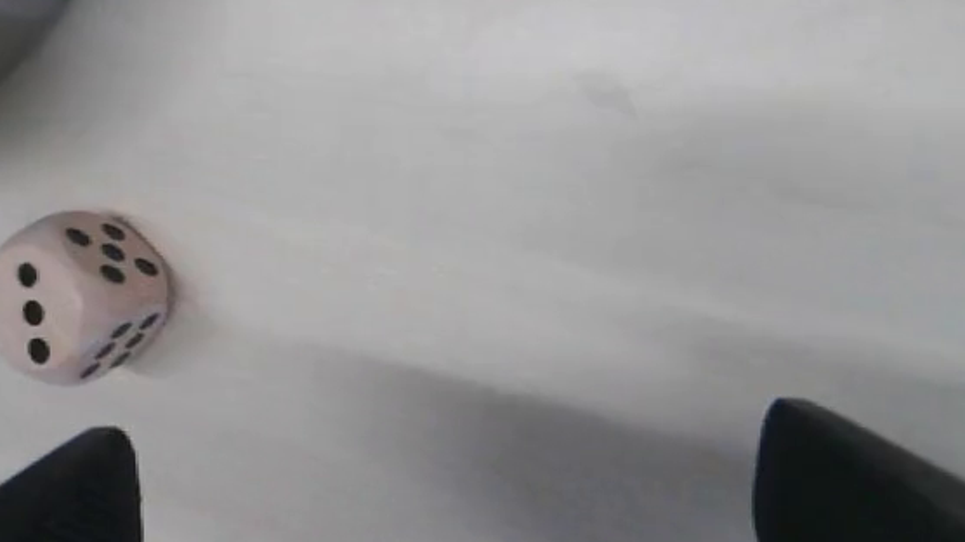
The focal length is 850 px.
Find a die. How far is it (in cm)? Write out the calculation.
Pixel: (75, 289)
Opposite edges: (9, 361), (137, 232)
Apparent span = √((137 - 9)² + (361 - 232)²) = 182 px
Real span ≈ 3.9 cm
Distance from the camera = focal length × real span / apparent span = 850 × 3.9 / 182 = 18.2 cm
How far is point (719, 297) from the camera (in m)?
0.160
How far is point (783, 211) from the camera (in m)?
0.155
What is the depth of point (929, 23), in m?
0.143
